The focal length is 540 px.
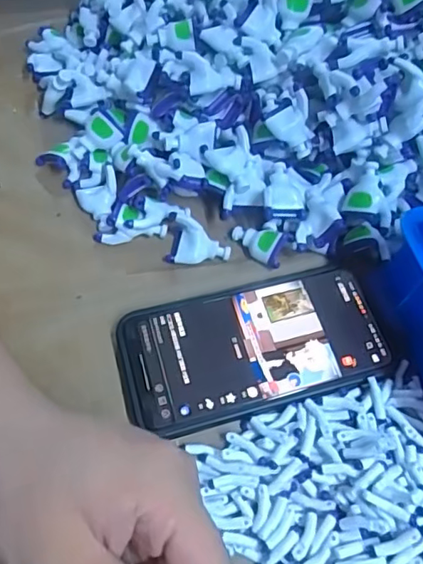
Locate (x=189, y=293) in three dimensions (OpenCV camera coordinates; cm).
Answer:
(-1.4, 0.7, 35.2)

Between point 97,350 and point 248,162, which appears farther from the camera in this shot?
point 248,162

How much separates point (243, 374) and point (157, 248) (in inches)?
4.28

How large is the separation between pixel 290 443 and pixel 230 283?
0.11m

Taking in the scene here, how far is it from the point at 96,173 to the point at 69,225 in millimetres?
44

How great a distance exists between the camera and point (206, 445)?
0.31 m

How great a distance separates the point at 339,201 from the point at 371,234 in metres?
0.03

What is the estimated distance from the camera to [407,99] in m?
0.36

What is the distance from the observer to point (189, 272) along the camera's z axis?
1.194 ft

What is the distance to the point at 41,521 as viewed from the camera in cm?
18.8

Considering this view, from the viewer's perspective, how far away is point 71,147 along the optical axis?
39.0cm

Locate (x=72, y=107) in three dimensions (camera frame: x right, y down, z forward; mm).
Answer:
(-106, -134, 404)

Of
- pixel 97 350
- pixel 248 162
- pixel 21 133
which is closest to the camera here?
pixel 97 350

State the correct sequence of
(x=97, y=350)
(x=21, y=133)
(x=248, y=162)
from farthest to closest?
(x=21, y=133), (x=248, y=162), (x=97, y=350)

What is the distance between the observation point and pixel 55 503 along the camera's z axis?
0.19 m

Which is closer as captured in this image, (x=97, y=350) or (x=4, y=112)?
(x=97, y=350)

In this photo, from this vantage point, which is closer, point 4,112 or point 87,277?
point 87,277

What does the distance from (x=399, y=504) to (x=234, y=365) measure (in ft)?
0.36

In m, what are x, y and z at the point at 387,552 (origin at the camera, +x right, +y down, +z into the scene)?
(0.083, 0.128, 0.271)

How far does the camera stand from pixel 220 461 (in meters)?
0.30

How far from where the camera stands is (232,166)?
0.36m

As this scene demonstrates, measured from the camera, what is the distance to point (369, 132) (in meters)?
0.36

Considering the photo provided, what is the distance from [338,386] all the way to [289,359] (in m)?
0.03
